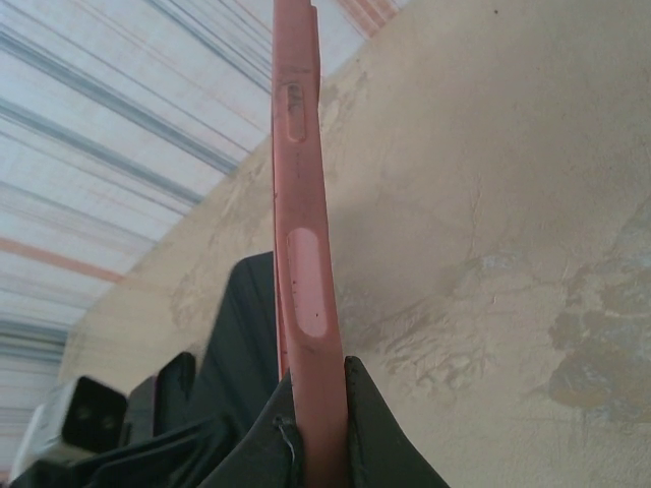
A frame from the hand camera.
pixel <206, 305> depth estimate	479 millimeters.
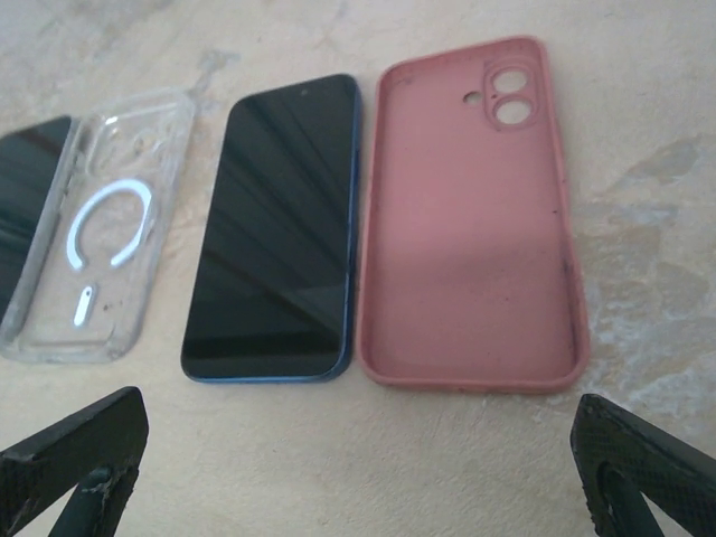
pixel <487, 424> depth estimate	140 millimeters.
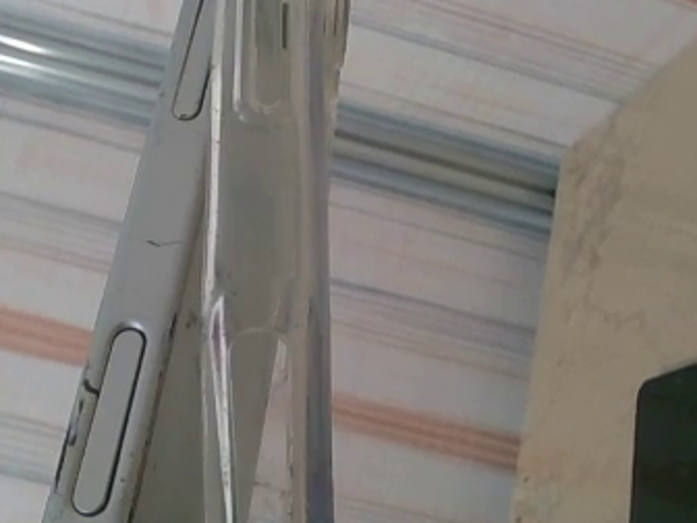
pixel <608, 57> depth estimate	639 millimeters.
